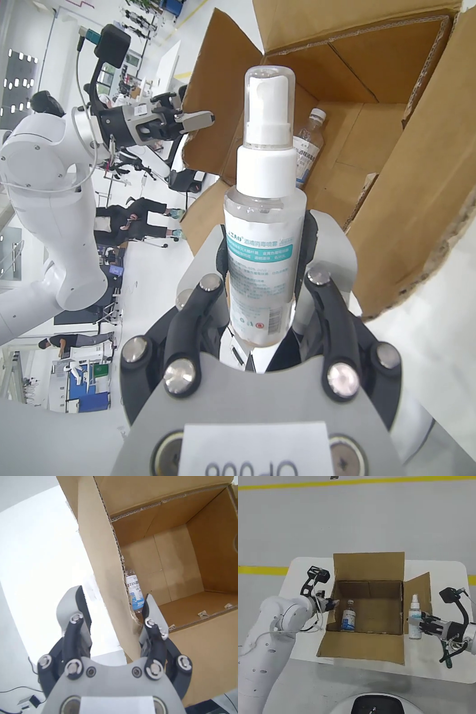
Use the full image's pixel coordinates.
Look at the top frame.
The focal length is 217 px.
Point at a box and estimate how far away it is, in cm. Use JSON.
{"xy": [346, 67], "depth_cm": 29.1}
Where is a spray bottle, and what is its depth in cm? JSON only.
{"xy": [261, 217], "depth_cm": 9.3}
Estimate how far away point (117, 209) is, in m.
2.366
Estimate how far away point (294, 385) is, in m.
0.057
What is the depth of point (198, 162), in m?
0.341
